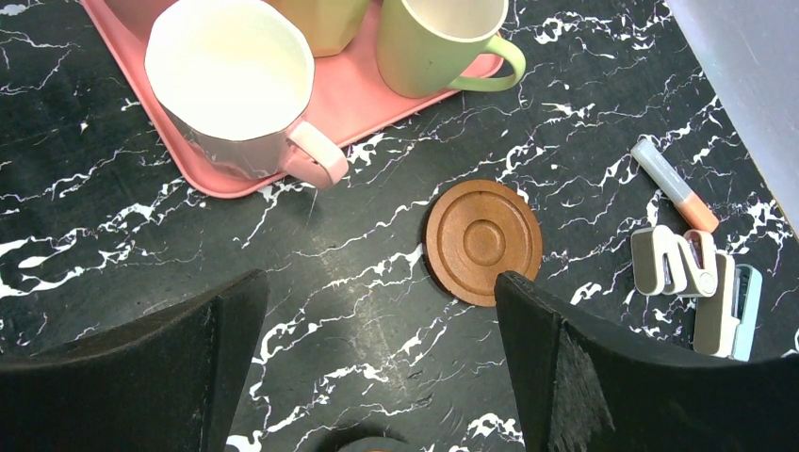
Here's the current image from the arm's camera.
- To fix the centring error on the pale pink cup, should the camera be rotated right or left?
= left
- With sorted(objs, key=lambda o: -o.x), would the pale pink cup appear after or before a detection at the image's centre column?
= after
